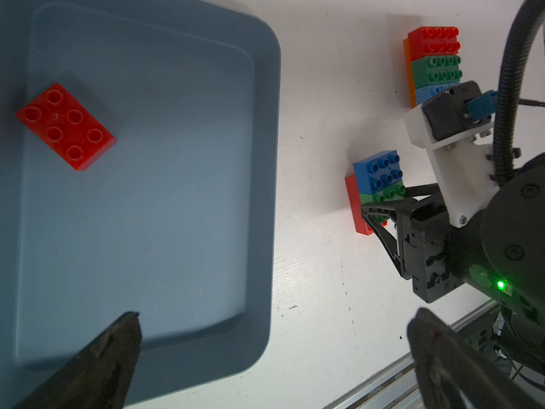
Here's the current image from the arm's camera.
> Would the gripper's fingertips need to travel more than 57 cm in a straight line to reach the red base brick at (353, 203)?
1: No 2: Yes
1
> To get to the red base brick at (353, 203), must the tray at (130, 265) move right or left in the picture?
1: right 2: left
1
> Quick one: in the image, is the red base brick at (353, 203) down or up from the tray at (130, 265)?
1: down 2: up
2
> Would a 20 cm advance of the gripper leave its fingertips short of the spot where they're even with the tray at (130, 265)?
1: Yes 2: No
2
